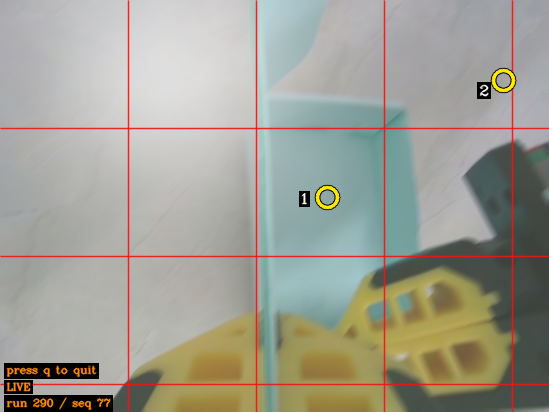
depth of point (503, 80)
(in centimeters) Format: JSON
{"result_cm": 33.4}
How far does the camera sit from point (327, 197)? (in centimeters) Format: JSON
{"result_cm": 25.0}
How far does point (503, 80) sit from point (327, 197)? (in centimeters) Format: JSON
{"result_cm": 24.2}
